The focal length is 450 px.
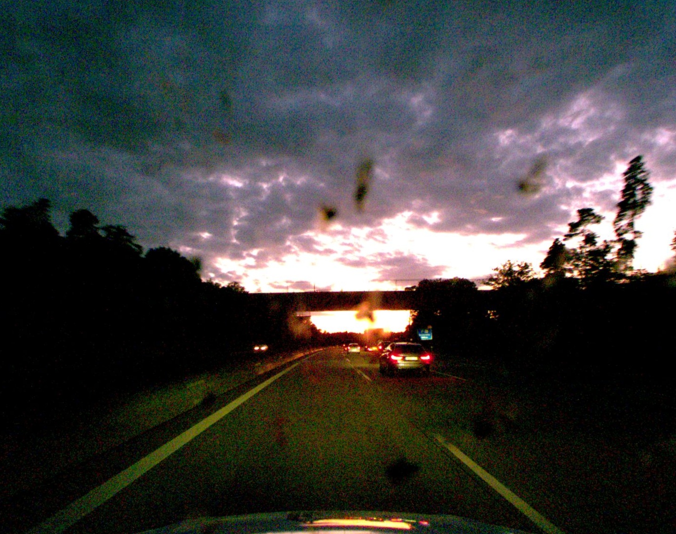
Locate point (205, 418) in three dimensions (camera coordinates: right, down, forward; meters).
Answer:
(-2.62, 2.91, 8.52)

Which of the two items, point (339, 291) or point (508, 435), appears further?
point (339, 291)

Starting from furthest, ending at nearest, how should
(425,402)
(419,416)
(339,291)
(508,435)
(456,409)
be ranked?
1. (339,291)
2. (425,402)
3. (456,409)
4. (419,416)
5. (508,435)

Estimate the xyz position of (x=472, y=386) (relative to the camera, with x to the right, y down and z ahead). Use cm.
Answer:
(433, 378, 1438)

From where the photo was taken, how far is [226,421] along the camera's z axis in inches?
319

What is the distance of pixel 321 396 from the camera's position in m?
11.8

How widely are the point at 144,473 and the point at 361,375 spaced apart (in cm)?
1511

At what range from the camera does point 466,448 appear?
19.9ft

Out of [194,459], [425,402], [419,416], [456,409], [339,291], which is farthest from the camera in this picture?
[339,291]

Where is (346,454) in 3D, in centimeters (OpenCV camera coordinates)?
(12, 242, 573)

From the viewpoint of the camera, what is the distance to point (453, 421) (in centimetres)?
803

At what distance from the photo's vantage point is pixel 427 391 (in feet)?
42.5

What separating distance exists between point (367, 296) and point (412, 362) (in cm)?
2702

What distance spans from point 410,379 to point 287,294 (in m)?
28.1

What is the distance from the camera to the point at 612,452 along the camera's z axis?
5.80 metres

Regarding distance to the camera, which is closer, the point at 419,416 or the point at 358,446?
the point at 358,446

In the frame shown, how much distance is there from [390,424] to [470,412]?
7.51 feet

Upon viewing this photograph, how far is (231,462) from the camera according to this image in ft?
17.5

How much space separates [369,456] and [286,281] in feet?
128

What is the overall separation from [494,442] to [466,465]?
4.66 ft

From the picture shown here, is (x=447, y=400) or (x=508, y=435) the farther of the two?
(x=447, y=400)

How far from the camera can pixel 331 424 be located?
7823mm

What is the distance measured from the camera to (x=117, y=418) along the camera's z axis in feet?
22.2
